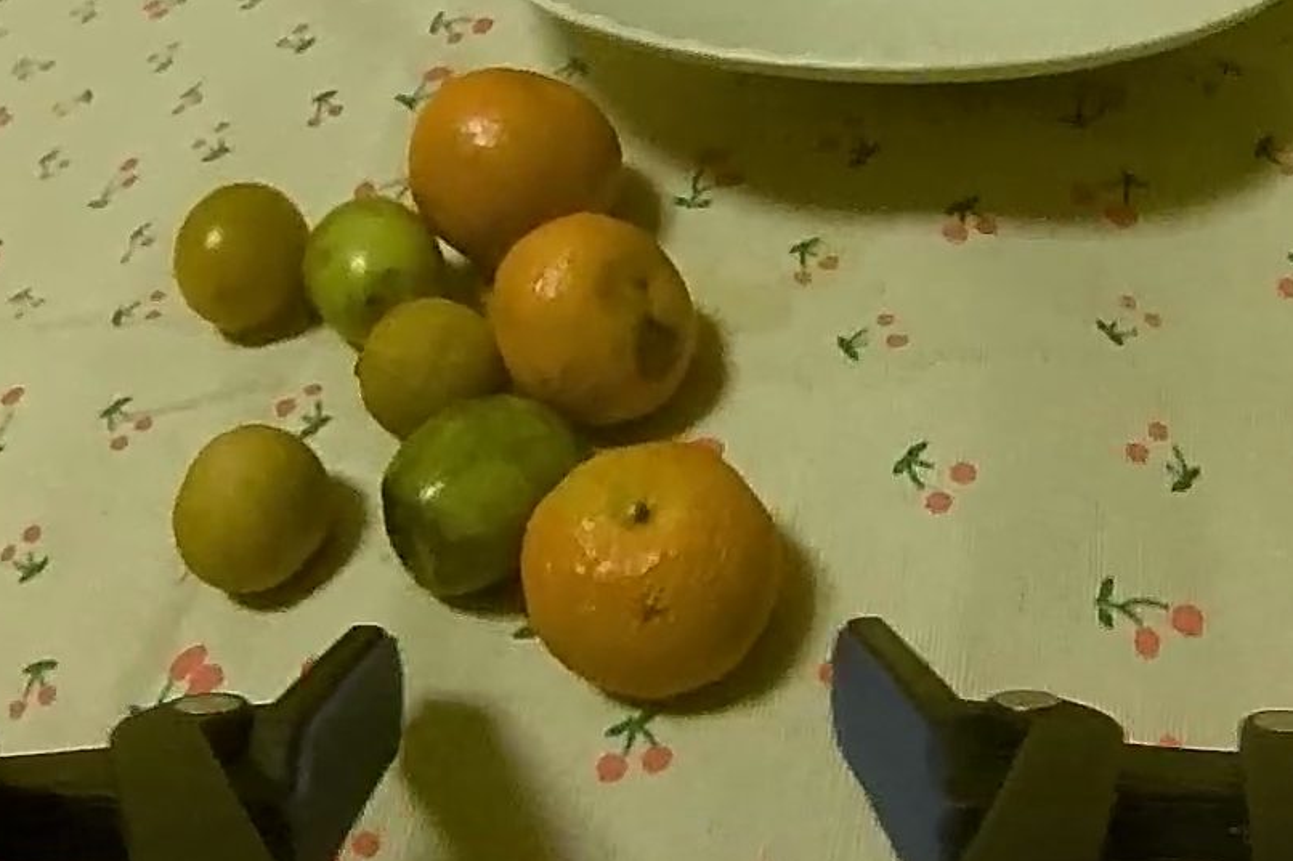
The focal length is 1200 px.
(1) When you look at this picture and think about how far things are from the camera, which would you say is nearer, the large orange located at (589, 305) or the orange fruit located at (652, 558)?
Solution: orange fruit
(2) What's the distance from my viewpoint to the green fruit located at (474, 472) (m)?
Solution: 0.177
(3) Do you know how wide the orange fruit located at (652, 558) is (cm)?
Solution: 3.6
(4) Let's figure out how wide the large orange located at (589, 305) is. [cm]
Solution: 3.2
